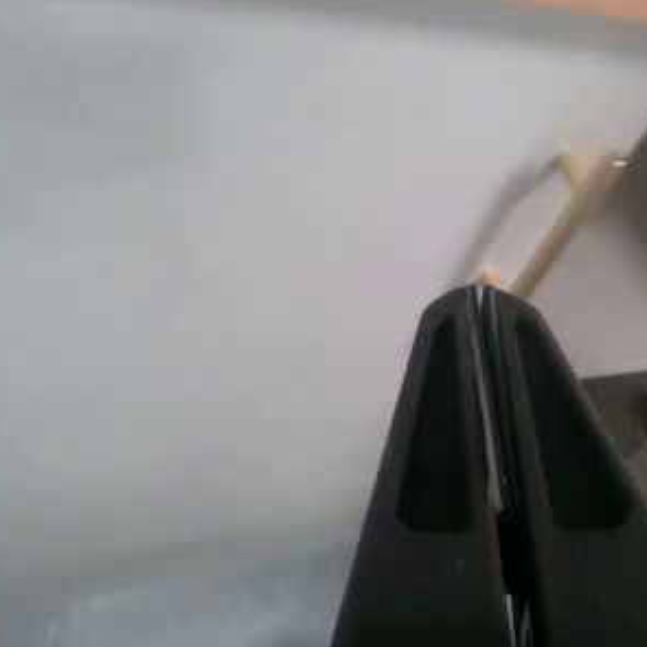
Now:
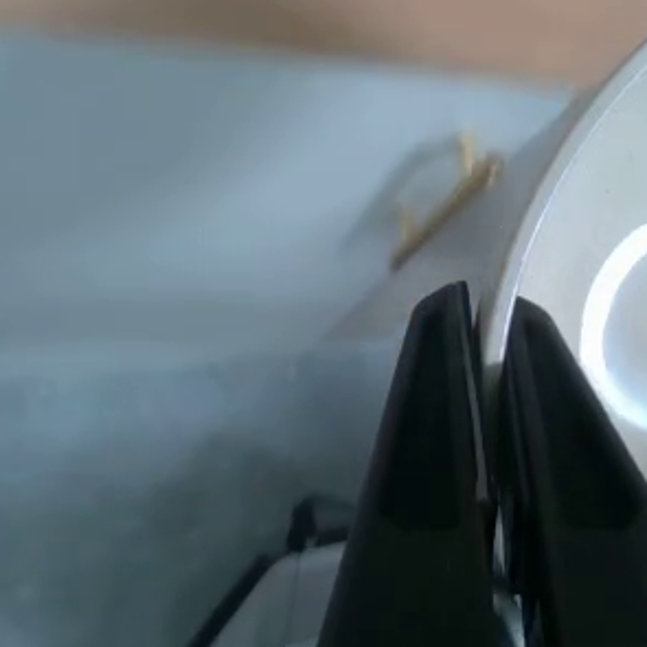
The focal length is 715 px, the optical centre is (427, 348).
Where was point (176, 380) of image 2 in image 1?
[206, 595]
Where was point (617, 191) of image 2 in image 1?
out of view
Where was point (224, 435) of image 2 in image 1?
out of view
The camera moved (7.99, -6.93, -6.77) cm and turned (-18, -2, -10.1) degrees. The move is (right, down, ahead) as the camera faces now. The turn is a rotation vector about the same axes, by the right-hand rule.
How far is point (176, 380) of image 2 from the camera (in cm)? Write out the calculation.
In image 1: (206, 595)
Lens distortion: small
With the camera's turn undone = (206, 595) rotated by (18, 2, 10.1) degrees = (224, 324)
Shift in y = 324 − 380 = -56 px
Pixels from centre = 324 − 348 = -24 px
Depth = (focal length × move down − pixels from centre × move ahead) / shift = (715 × (-6.93) − (-24) × (-6.77)) / (-56) = (-4954.95 − 162.48) / (-56) = -5117.43 / (-56) = 91.4 cm
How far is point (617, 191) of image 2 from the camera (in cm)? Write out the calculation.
In image 1: out of view, so can't triangulate
Depth by eye ≈ 14.8 cm
